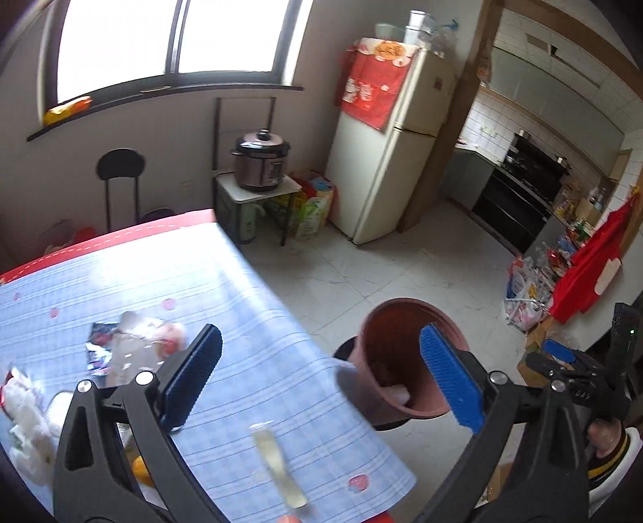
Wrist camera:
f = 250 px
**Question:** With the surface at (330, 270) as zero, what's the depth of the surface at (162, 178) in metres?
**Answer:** About -0.42 m

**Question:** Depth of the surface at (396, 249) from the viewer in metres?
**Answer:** About 1.85 m

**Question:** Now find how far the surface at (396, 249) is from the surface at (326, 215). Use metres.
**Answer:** About 0.60 m

